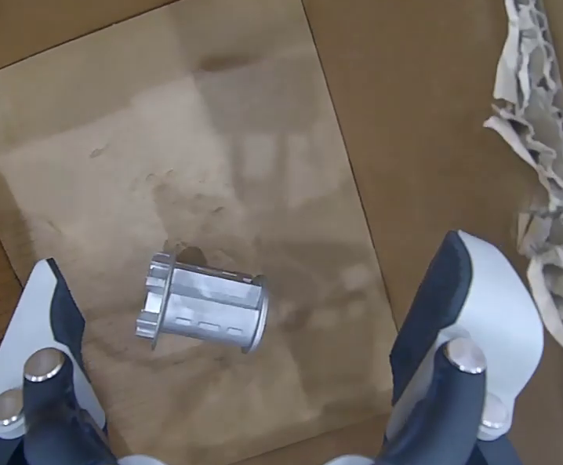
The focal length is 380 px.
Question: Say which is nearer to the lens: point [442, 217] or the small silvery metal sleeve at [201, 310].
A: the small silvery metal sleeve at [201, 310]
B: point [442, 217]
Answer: B

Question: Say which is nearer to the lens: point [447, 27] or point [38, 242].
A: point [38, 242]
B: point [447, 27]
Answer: B

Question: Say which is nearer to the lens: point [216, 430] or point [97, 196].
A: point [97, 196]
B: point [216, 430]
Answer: A

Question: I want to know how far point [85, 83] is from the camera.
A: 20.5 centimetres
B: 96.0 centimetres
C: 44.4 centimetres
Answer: A

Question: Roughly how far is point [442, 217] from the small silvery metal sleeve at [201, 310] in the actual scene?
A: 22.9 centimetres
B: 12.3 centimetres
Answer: B

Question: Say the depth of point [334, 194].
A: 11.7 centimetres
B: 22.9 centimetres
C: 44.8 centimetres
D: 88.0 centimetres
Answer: B

